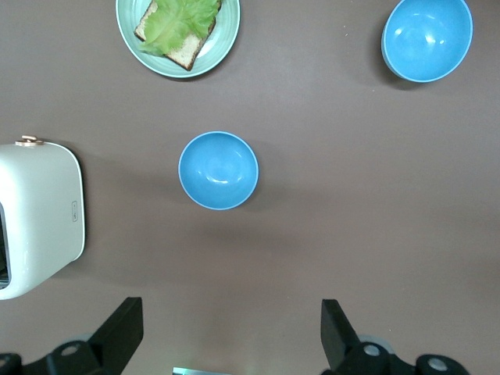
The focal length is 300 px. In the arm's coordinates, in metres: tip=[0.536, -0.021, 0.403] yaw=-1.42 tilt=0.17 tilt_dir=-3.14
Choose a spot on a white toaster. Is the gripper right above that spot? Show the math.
White toaster: at (42, 230)
Going straight down, the gripper lands at: (251, 172)
Offset right in the picture ≈ -0.320 m
Offset up in the picture ≈ -0.070 m
Picture right, in the arm's axes = (cos(yaw), sin(yaw)) = (cos(-1.42), sin(-1.42)) = (0.150, -0.989)
Picture up, in the arm's axes = (-sin(yaw), cos(yaw)) = (0.989, 0.150)
Move = offset right · picture right + offset up · picture up = -0.320 · (0.150, -0.989) + (-0.070) · (0.989, 0.150) = (-0.117, 0.306) m
New position = tip + move = (0.536, -0.021) + (-0.117, 0.306) = (0.419, 0.285) m
Length of the move = √((-0.117)² + 0.306²) = 0.328 m
Lined up (within 0.02 m)? 0.328 ≥ 0.02, so no
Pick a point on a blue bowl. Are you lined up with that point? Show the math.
Blue bowl: at (217, 163)
Going straight down, the gripper lands at: (251, 172)
Offset right in the picture ≈ -0.063 m
Offset up in the picture ≈ 0.011 m
Picture right, in the arm's axes = (cos(yaw), sin(yaw)) = (cos(-1.42), sin(-1.42)) = (0.150, -0.989)
Picture up, in the arm's axes = (-sin(yaw), cos(yaw)) = (0.989, 0.150)
Move = offset right · picture right + offset up · picture up = -0.063 · (0.150, -0.989) + 0.011 · (0.989, 0.150) = (0.001, 0.064) m
New position = tip + move = (0.536, -0.021) + (0.001, 0.064) = (0.537, 0.043) m
Length of the move = √(0.001² + 0.064²) = 0.064 m
Lined up (within 0.02 m)? 0.064 ≥ 0.02, so no
